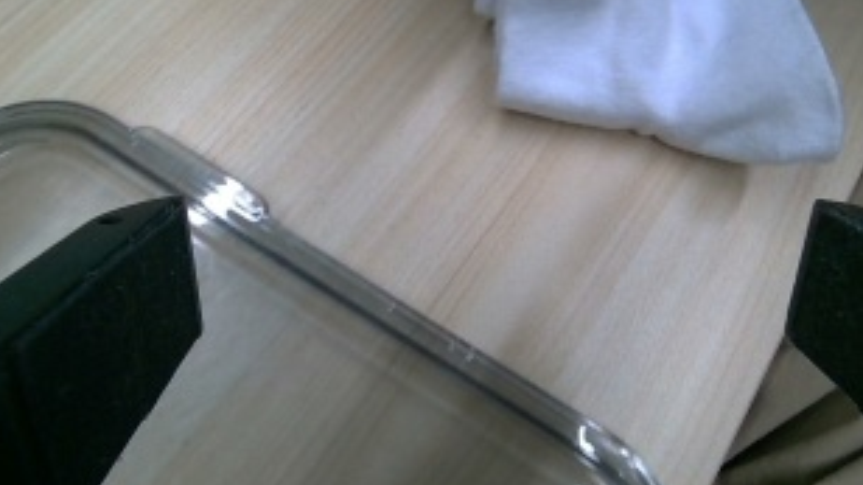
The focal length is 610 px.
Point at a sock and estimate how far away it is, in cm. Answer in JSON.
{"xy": [657, 21], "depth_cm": 15.7}
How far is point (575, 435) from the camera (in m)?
0.143
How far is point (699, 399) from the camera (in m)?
0.151
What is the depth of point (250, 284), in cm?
15.1
